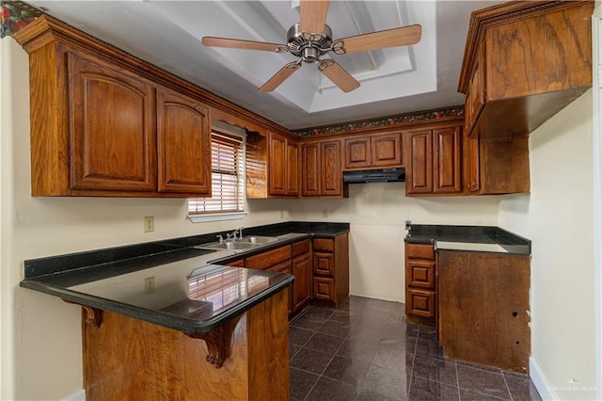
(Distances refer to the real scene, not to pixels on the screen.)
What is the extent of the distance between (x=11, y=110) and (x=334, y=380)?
2612mm

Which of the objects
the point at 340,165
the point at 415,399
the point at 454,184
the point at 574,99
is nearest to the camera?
the point at 574,99

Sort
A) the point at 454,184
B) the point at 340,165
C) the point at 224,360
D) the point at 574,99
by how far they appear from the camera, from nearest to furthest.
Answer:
the point at 224,360
the point at 574,99
the point at 454,184
the point at 340,165

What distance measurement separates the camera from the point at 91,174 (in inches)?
60.6

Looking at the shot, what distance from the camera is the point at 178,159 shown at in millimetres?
2074

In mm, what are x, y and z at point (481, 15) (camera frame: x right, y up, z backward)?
(943, 968, -1409)

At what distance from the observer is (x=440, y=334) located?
90.0 inches

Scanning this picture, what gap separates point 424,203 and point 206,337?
3.06m

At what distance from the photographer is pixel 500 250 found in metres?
2.20

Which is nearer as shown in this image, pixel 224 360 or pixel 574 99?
pixel 224 360

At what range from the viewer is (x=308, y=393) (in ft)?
6.13

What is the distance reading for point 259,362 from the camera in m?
1.22

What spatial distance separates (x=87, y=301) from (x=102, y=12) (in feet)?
4.90

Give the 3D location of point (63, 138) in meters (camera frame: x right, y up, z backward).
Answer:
(-1.27, 0.33, -1.44)

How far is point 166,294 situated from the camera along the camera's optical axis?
1255mm

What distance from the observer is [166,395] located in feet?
4.58

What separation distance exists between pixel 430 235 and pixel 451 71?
1.75 meters

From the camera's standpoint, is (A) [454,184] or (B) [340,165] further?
(B) [340,165]

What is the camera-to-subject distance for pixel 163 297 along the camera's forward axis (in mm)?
1203

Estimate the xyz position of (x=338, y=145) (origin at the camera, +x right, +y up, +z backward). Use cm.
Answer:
(50, 74, -361)

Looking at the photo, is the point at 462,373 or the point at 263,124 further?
the point at 263,124

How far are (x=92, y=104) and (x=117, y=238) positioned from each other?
92cm

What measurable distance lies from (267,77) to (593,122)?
6.95 feet
